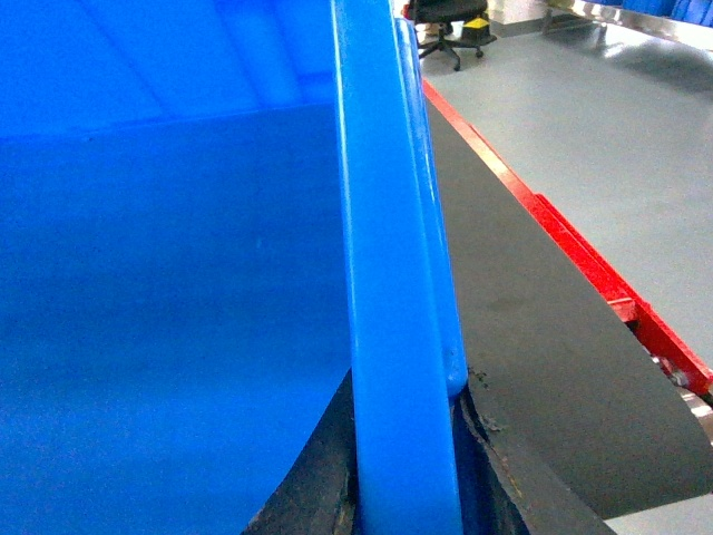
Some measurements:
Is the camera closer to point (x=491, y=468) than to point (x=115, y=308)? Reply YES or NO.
YES
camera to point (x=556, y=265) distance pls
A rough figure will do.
Roughly 51 cm
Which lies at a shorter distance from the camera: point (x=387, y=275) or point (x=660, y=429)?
Point (x=387, y=275)
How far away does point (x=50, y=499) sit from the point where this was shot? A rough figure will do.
Roughly 22 cm
